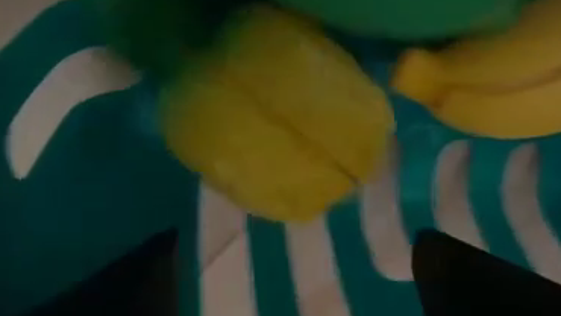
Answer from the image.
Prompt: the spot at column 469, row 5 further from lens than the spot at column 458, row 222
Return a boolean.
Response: False

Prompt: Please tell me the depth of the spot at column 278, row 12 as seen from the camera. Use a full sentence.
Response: Measured from the camera, the spot at column 278, row 12 is 4.2 inches away.

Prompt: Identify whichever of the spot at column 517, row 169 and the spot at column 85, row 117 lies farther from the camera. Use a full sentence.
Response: Between the spot at column 517, row 169 and the spot at column 85, row 117, the more distant from the lens is the spot at column 517, row 169.

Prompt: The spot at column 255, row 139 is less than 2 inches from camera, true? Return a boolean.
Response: False

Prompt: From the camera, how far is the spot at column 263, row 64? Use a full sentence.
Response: From the lens, the spot at column 263, row 64 is about 4.1 inches away.

